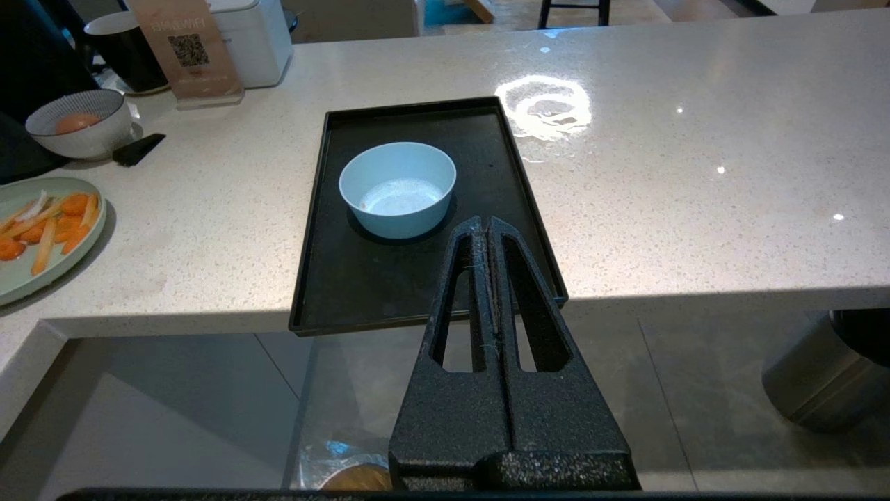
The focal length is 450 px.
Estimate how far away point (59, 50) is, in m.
0.636
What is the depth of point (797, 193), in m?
0.516
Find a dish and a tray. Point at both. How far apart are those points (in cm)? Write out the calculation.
Dish: pixel (397, 188), depth ≈ 52.0 cm
Tray: pixel (333, 291), depth ≈ 42.7 cm
Offset across the image ≈ 12.3 cm
Depth offset = 52.0 - 42.7 = 9.3 cm
Total distance = √(offset across the image² + depth offset²) = √(12.3² + 9.3²) = 15.4 cm
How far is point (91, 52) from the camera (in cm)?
70.3
